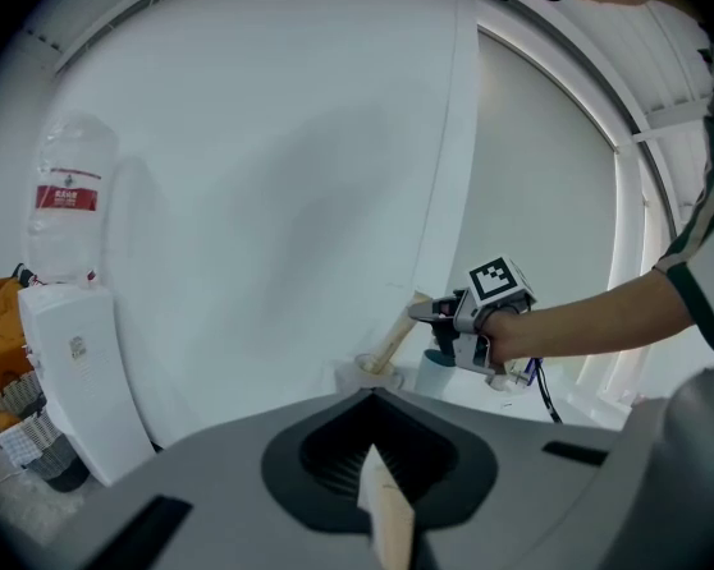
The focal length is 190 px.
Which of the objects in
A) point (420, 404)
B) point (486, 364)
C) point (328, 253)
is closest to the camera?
point (420, 404)

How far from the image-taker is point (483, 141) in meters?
0.54

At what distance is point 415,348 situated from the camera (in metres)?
0.47

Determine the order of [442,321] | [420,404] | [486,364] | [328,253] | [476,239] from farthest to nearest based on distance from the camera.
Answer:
[476,239]
[328,253]
[442,321]
[486,364]
[420,404]

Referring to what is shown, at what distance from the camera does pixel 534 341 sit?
0.584ft

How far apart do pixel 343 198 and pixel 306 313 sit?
278 millimetres

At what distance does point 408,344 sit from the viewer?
467mm

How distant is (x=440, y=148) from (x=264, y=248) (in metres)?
0.49

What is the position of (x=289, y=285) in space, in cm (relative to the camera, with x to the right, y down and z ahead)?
(-15.5, 0.1, 43.6)

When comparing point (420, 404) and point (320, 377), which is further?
point (320, 377)

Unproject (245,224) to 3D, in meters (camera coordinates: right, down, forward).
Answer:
(-0.262, -0.144, 0.414)

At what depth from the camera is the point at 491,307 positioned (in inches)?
8.58

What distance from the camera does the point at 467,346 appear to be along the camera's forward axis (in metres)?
0.24

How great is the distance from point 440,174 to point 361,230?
24.6cm

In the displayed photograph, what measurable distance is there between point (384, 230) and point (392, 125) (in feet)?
0.89

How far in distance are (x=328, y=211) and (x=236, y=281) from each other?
0.27 m

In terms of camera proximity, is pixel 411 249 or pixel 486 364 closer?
pixel 486 364

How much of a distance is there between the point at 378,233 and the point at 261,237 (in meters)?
0.27

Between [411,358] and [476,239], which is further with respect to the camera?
[476,239]

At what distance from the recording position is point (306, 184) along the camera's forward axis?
411mm

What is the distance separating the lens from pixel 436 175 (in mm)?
418

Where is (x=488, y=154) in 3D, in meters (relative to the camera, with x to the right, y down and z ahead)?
(0.472, -0.492, 0.549)

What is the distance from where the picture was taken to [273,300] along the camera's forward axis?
1.437 ft
